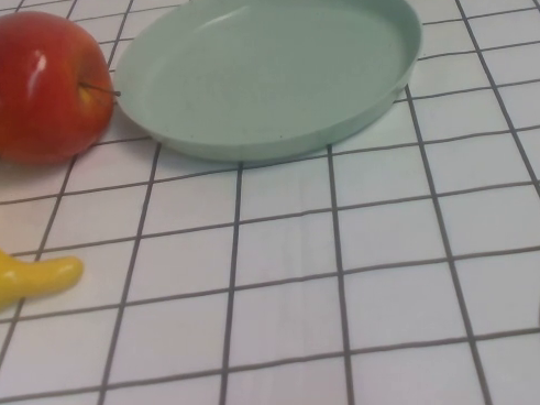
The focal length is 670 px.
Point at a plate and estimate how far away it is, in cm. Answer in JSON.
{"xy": [272, 67], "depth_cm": 42.8}
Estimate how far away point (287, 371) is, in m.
0.27
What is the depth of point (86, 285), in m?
0.32
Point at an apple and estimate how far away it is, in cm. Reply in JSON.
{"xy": [54, 95], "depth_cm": 34.9}
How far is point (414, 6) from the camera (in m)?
0.47
